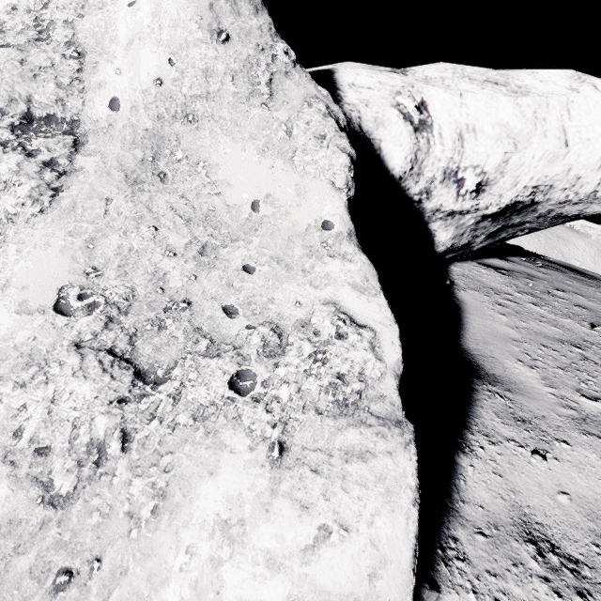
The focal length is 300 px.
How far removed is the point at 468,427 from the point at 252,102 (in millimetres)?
2287

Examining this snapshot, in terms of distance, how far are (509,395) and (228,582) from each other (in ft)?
6.53

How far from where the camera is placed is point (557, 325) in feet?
10.2

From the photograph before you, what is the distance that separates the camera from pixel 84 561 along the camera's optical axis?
2.94 feet

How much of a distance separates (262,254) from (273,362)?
2.19 ft

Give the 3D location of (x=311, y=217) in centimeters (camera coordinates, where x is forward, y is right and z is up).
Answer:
(173, 6, 48)

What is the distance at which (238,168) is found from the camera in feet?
5.69

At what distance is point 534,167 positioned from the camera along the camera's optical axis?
291 cm

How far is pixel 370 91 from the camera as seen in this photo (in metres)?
2.78

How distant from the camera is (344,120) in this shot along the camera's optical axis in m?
1.99

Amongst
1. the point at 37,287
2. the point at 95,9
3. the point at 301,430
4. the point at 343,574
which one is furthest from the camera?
the point at 95,9

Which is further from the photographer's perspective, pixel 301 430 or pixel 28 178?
pixel 28 178

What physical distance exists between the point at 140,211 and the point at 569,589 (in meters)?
2.47

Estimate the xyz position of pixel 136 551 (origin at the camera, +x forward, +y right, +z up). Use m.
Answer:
(0.88, -0.48, -0.73)

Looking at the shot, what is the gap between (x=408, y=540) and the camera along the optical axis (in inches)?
33.6

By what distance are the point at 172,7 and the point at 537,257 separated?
7623 millimetres

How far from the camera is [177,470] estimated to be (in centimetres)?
99

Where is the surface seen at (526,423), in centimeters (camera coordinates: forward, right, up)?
(180, 135, -73)

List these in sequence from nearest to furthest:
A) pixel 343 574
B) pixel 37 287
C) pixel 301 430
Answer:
pixel 343 574, pixel 301 430, pixel 37 287

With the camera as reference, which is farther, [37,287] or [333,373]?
[37,287]

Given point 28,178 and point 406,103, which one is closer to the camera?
point 28,178

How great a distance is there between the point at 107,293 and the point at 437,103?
3.16m

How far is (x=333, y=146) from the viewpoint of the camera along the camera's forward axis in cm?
177
